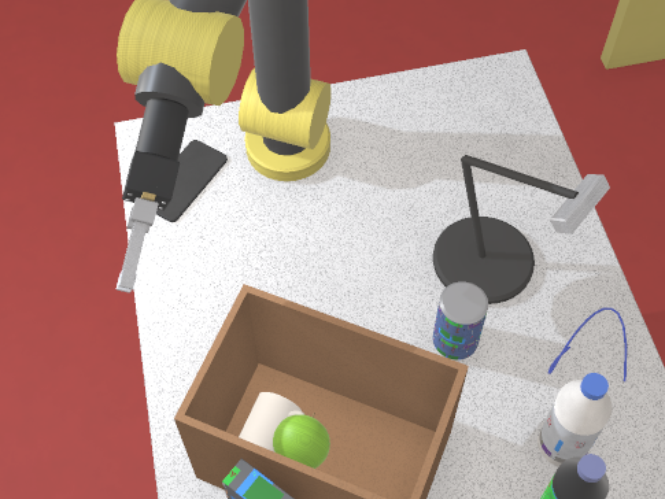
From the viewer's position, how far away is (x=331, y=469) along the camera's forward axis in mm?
1350

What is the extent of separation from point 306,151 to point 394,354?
484mm

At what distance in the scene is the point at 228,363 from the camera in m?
1.274

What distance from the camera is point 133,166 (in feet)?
3.562

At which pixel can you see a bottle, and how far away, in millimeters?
(575, 418), 1233 millimeters

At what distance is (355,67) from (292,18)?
4.962ft

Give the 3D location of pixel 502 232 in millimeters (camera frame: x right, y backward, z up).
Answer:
(261, -1532, 27)

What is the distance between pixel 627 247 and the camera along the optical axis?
2.508 metres

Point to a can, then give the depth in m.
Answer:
(460, 320), 1.337 m

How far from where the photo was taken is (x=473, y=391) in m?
1.414

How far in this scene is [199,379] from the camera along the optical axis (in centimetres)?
118.5

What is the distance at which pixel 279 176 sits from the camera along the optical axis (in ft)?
5.220

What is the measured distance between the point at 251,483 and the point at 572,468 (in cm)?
38.2

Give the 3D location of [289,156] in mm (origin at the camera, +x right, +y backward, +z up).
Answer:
(-70, -1589, 151)

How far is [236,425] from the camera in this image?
138.3 centimetres

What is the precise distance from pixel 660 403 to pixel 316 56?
1719 mm
